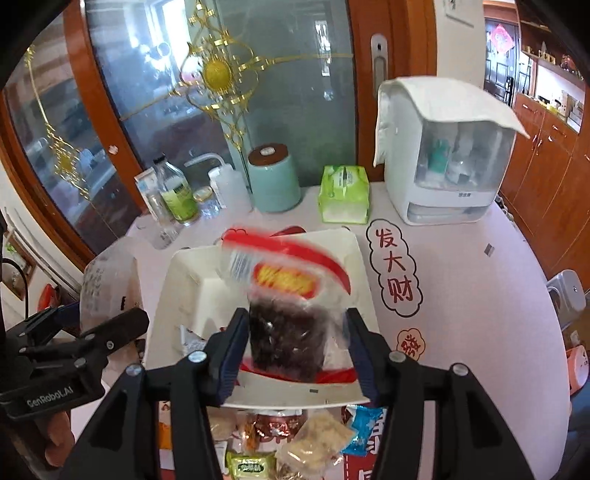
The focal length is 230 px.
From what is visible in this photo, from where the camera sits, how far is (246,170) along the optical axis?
1.759 ft

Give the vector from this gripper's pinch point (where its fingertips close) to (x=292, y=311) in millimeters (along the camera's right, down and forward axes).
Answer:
(-3, -8, -19)

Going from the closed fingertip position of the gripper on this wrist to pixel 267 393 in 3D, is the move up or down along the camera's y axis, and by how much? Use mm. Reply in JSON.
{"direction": "down", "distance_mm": 164}

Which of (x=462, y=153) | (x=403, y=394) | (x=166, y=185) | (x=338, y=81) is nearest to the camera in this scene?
(x=403, y=394)

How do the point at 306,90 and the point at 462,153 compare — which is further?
the point at 306,90

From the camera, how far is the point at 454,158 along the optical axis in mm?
315

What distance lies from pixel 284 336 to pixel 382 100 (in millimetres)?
452

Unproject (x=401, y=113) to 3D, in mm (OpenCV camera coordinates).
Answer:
(184, -246, 307)

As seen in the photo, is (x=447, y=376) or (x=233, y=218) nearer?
(x=447, y=376)

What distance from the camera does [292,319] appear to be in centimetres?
11.0

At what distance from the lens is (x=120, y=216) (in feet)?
4.070

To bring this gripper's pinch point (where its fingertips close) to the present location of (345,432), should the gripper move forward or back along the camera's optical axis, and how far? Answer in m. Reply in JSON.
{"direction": "forward", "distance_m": 0.073}

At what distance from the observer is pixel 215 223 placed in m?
0.532

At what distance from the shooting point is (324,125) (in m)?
0.474

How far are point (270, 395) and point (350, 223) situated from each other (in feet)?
1.180

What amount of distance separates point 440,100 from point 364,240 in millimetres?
300

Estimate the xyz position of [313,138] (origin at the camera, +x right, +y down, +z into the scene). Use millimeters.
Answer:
(44, -284, 503)

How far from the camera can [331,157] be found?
546 millimetres

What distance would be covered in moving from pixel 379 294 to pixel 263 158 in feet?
1.135

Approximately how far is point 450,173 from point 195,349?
1.730 feet

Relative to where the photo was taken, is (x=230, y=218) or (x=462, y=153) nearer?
(x=462, y=153)

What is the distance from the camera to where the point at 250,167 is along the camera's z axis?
0.446 m

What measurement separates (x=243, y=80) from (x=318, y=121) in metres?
0.200

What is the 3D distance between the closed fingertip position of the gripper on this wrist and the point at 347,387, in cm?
19.4

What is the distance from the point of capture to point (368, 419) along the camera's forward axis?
223 millimetres

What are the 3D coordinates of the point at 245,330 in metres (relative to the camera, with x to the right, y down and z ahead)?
(-0.024, 0.037, 0.104)

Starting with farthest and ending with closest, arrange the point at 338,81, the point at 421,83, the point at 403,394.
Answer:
the point at 338,81 > the point at 421,83 > the point at 403,394
